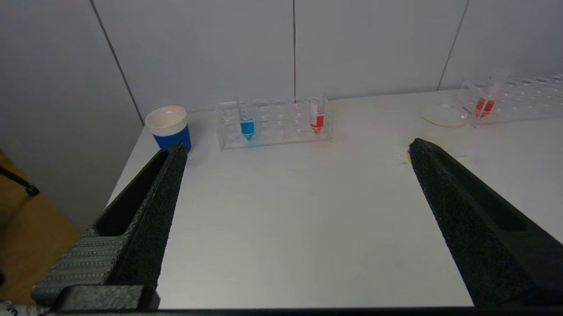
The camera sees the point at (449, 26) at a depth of 66.0 cm.
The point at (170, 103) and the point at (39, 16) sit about 30.4 cm from each other.
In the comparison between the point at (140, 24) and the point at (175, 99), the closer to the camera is the point at (140, 24).
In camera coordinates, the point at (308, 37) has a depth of 65.1 cm.
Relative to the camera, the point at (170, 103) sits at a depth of 73.9 cm.
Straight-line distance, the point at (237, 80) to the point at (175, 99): 17.0 cm.
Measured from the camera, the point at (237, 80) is 71.2 cm away.
